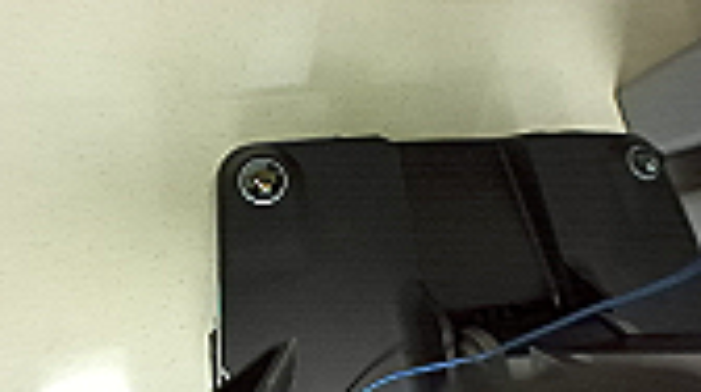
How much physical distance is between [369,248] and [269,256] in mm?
114

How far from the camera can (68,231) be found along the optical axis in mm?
656

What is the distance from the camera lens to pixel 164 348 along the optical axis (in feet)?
2.09

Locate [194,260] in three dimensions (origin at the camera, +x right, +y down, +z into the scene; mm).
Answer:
(-280, 116, 677)

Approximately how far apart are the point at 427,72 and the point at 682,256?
0.57m

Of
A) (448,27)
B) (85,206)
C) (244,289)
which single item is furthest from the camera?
(448,27)

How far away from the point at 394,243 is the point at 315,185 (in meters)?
0.12

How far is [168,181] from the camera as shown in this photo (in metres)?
0.70

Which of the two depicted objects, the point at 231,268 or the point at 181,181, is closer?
the point at 231,268

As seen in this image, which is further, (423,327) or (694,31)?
(694,31)

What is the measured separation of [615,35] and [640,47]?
0.263 ft

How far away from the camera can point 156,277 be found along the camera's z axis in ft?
2.17

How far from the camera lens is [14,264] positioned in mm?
632

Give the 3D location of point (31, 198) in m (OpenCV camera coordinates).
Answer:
(-0.556, 0.003, 0.657)

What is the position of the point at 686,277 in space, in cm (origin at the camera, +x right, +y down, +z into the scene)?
(45.5, 11.0, 51.0)

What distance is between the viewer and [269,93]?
30.27 inches

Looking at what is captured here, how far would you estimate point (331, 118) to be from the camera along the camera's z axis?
78.5 cm

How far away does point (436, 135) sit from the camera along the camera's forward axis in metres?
0.83

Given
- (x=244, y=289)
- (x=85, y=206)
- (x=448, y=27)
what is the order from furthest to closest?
(x=448, y=27)
(x=85, y=206)
(x=244, y=289)

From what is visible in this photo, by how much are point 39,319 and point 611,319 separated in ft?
2.69

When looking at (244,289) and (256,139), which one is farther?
(256,139)

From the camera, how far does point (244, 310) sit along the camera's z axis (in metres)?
0.41

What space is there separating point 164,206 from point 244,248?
34.8 cm
